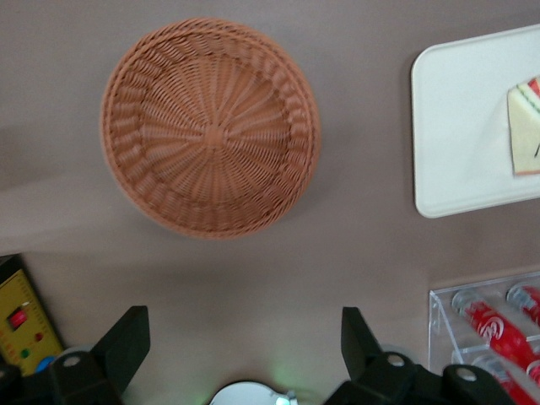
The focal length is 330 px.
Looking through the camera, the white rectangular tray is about 20.4in away.
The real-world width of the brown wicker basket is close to 11.3in.
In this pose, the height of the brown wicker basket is 2.4in.
